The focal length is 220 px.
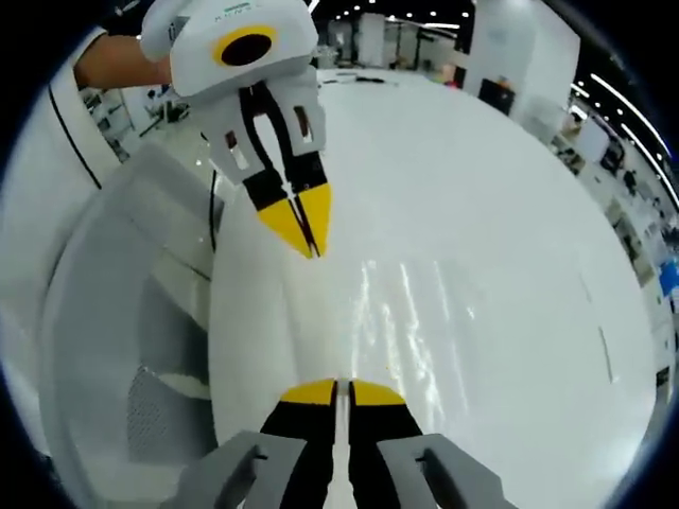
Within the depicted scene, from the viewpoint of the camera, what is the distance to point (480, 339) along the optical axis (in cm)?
19.4

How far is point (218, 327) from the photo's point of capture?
20.1cm

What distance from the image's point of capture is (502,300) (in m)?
0.216

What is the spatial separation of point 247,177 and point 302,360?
0.508 ft

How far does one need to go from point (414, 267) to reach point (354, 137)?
1.046 ft

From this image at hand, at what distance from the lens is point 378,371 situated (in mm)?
183

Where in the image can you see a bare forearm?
[111, 66]

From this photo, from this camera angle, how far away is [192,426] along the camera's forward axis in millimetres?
141

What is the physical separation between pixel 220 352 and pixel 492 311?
29.4cm

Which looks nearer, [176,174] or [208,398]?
[208,398]

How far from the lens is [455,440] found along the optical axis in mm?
142

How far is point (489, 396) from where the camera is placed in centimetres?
16.2

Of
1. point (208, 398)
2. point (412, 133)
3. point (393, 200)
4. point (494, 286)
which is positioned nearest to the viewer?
point (208, 398)

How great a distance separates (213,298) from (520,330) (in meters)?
0.354

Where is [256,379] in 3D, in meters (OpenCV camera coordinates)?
(-0.077, 0.099, 0.177)

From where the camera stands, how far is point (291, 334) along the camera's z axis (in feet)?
0.658

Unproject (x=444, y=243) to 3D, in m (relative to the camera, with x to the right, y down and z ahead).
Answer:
(0.129, -0.033, 0.257)

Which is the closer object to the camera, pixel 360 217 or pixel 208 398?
pixel 208 398
